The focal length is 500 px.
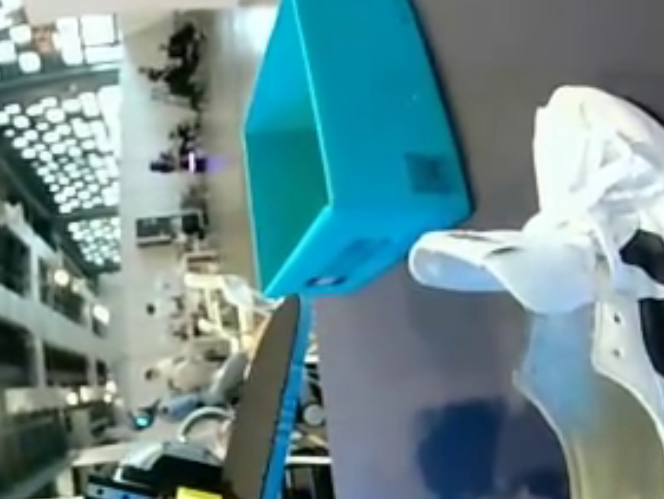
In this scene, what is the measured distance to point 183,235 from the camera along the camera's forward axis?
7.357 m

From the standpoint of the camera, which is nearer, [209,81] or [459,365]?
[459,365]

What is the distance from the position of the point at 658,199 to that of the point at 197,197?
24.933 ft

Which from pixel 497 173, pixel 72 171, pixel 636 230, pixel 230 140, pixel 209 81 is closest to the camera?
pixel 636 230

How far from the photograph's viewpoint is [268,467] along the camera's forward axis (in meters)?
0.153

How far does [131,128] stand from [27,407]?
463.7 cm

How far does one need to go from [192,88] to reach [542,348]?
25.422ft

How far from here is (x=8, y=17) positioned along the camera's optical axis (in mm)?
5041

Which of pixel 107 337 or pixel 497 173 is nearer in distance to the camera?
pixel 497 173

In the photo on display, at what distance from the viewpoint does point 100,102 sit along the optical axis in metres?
6.931

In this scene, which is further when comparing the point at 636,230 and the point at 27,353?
the point at 27,353

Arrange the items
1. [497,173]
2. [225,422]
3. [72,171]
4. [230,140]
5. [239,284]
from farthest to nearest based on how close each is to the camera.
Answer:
[72,171] > [230,140] > [225,422] > [239,284] > [497,173]

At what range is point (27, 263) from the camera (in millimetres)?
7289

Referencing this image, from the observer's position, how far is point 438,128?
48.2 centimetres

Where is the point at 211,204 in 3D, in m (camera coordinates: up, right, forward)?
(0.708, -1.749, 7.227)

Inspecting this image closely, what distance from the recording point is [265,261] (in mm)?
771

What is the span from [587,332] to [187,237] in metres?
7.493

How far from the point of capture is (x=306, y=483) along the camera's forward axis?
332.2cm

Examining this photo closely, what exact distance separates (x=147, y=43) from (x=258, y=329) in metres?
5.905

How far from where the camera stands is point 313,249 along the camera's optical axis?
0.523 m

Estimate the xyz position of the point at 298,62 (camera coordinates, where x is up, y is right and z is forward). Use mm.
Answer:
(261, -40, 654)

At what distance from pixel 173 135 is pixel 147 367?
11.910ft

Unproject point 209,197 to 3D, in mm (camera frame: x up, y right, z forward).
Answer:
(826, -1802, 7301)
